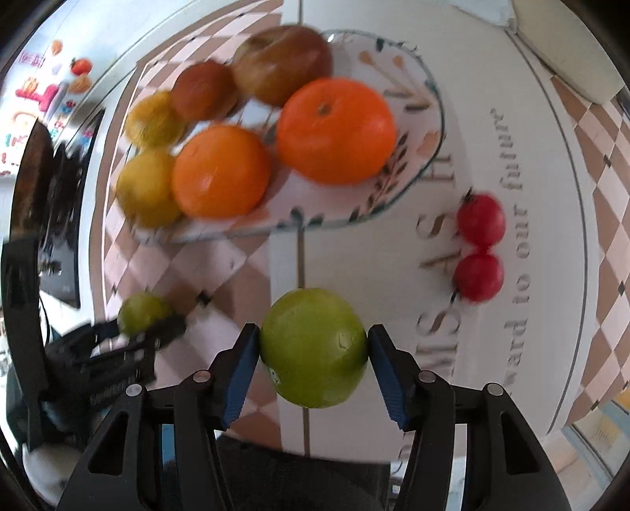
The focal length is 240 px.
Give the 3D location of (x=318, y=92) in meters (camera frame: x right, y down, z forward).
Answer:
(0.002, -0.082, 0.093)

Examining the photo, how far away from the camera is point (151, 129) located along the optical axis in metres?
0.138

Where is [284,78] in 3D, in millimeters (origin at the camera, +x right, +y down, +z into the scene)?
(-16, -102, 101)

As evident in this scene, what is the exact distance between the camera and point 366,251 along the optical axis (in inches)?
5.67

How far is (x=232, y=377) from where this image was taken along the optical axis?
0.237 feet

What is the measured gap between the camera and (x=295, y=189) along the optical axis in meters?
0.146

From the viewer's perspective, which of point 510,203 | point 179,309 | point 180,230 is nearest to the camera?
point 510,203

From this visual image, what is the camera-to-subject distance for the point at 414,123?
115mm

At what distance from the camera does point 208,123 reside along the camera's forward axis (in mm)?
168

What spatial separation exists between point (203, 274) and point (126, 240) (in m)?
0.133

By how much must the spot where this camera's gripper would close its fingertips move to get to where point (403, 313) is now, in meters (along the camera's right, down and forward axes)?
(0.053, -0.008, 0.009)

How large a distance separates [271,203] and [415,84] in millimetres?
122

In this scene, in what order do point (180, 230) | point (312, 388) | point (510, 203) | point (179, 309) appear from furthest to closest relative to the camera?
1. point (179, 309)
2. point (180, 230)
3. point (510, 203)
4. point (312, 388)

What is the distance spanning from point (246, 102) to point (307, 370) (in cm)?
19.4

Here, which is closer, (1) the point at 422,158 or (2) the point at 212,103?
(1) the point at 422,158

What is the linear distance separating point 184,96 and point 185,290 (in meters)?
0.155

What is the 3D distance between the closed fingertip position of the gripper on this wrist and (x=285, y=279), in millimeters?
46

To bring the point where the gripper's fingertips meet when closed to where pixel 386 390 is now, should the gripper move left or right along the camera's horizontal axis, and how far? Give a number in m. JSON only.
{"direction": "right", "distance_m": 0.026}

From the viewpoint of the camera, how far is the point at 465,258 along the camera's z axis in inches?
4.47

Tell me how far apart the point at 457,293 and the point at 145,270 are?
0.267 metres

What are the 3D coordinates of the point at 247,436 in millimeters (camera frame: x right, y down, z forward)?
(-59, 153, 174)

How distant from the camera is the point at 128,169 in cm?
12.0

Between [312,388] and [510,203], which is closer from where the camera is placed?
[312,388]

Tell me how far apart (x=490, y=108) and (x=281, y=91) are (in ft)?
0.488

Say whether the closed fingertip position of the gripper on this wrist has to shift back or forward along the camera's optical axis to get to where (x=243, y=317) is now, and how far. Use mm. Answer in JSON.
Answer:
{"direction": "forward", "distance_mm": 40}

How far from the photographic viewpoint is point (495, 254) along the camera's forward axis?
120 millimetres

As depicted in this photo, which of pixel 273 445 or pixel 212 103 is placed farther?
pixel 273 445
